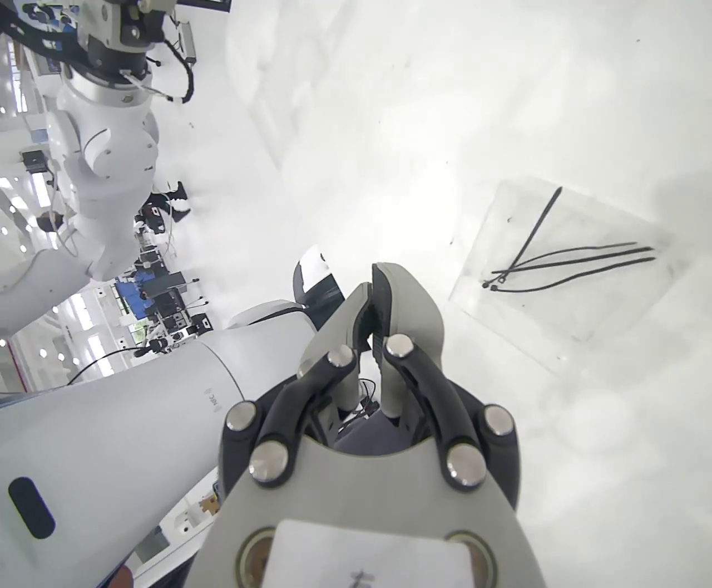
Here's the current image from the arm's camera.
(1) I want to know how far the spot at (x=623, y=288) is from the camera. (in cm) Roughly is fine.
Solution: Roughly 15 cm.
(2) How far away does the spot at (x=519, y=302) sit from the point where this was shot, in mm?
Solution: Approximately 198 mm.
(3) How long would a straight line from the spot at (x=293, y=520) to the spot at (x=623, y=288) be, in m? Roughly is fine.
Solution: Best guess: 0.20 m.
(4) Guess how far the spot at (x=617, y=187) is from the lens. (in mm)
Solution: 139 mm from the camera.
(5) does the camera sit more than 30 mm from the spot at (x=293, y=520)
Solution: yes
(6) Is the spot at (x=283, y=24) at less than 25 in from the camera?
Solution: yes
